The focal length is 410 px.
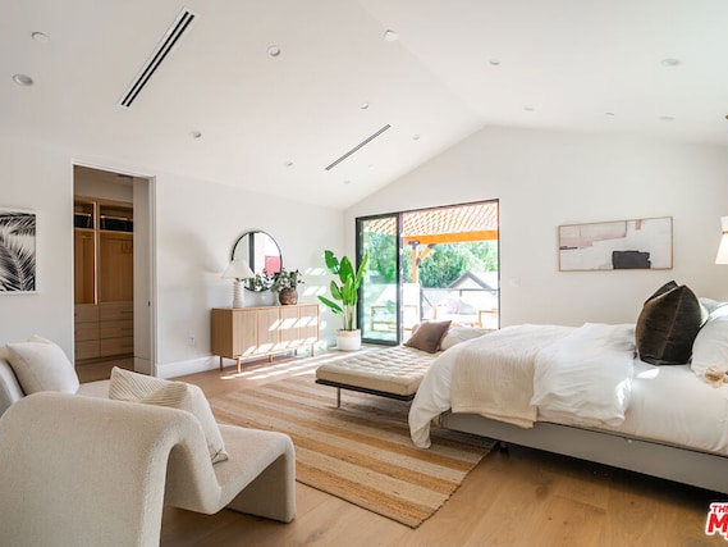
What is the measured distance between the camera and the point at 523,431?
2607 millimetres

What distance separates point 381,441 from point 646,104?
354cm

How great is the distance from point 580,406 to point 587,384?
0.13 meters

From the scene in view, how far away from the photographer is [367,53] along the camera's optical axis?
3.77 metres

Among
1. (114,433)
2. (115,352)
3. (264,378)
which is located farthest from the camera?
(115,352)

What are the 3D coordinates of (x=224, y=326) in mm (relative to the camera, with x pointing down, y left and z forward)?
(674, 1794, 5189)

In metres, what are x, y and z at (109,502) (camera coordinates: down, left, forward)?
(0.66, 0.73, 1.16)

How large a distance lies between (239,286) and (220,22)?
3161 millimetres

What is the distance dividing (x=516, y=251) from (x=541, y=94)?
7.08 ft

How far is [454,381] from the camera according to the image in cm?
274

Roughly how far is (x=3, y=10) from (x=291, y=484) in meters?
3.42

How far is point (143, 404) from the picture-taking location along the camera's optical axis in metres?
1.39

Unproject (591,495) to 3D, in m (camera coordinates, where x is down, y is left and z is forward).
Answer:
(1.21, -1.25, 2.24)

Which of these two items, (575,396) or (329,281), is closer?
(575,396)

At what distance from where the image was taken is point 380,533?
1.92 m

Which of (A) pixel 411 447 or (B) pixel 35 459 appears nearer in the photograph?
(B) pixel 35 459

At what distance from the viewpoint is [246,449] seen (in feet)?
5.88

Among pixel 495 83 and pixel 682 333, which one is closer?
pixel 682 333

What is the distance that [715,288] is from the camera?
4280 mm

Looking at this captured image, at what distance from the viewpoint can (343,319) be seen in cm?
717

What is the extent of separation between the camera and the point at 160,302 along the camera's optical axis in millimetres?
4817

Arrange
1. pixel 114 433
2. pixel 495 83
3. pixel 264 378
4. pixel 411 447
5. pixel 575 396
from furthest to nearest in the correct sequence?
pixel 264 378 → pixel 495 83 → pixel 411 447 → pixel 575 396 → pixel 114 433

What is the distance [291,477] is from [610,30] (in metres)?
3.14
